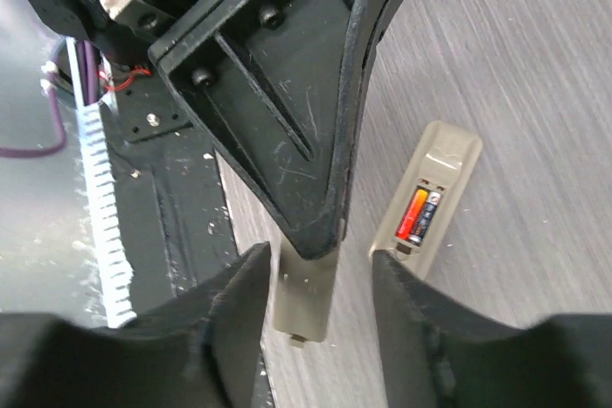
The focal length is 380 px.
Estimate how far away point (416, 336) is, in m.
0.076
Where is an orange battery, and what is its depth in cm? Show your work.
Location: (421, 193)
Edges: (400, 238), (423, 189)
Size in pixels = √((423 − 400)² + (238 − 189)²) = 54 px
Real size ≈ 4.3 cm
Distance = focal length × real size ÷ size in pixels = 380 × 4.3 ÷ 54 = 30.3 cm
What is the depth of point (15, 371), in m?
0.032
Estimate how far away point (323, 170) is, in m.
0.127
